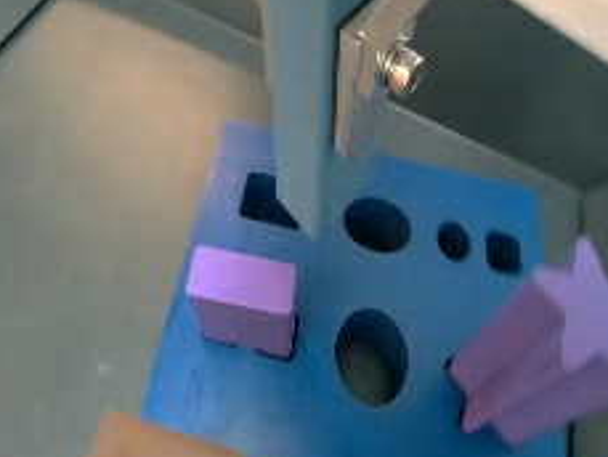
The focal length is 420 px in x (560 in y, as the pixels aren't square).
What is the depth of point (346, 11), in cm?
11.8
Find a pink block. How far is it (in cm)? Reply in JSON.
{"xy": [237, 298], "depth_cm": 20.2}
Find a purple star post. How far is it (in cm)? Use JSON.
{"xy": [561, 352], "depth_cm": 14.5}
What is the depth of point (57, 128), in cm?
36.8
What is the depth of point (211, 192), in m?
0.287
